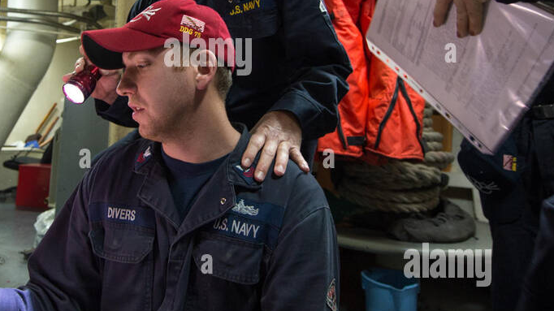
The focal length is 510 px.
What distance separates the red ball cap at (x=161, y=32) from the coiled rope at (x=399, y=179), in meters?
roughly 1.490 meters
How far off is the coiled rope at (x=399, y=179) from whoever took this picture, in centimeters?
Looks like 207.4 centimeters.
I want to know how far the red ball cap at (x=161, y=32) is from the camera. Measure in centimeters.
Maybe 95.2 centimeters.
